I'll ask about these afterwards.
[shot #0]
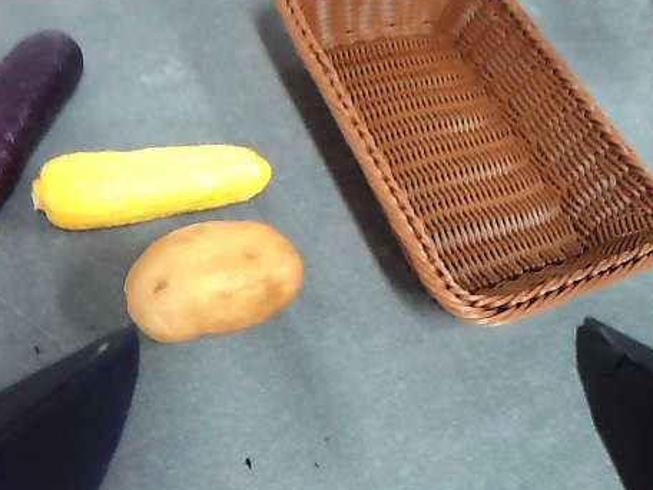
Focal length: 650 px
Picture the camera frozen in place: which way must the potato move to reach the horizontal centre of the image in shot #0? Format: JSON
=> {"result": "right"}
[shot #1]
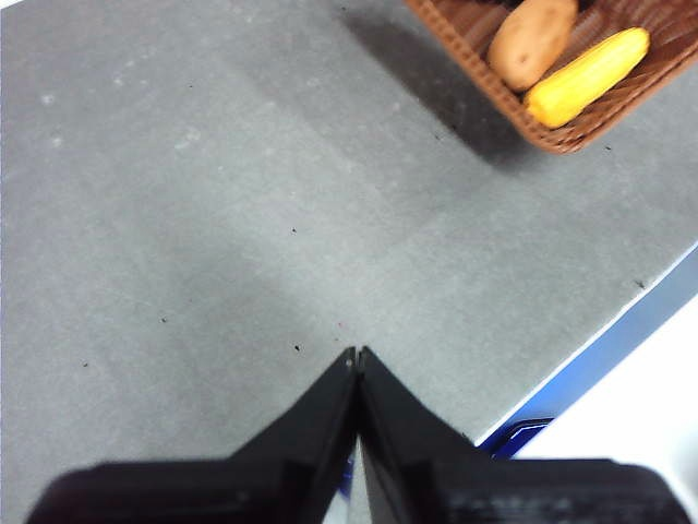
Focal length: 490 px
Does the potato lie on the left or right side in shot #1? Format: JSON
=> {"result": "right"}
